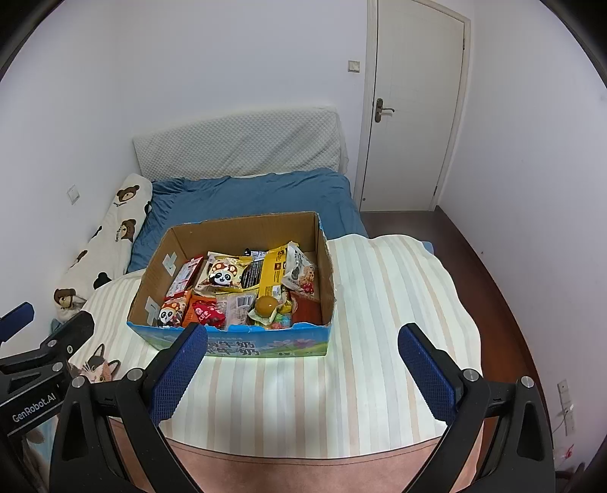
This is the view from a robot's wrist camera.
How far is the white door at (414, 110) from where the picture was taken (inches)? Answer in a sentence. The white door at (414, 110) sits 54.7 in from the camera.
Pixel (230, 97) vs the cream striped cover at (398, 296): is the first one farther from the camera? Yep.
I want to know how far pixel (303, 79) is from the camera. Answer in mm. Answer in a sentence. Pixel (303, 79) has a depth from the camera of 1223 mm.
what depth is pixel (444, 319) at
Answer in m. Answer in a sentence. Pixel (444, 319) is at a depth of 0.367 m.
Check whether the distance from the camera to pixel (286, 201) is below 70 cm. Nope.
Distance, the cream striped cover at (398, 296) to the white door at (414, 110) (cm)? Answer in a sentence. A string stretched from the cream striped cover at (398, 296) to the white door at (414, 110) would measure 171.1 cm.
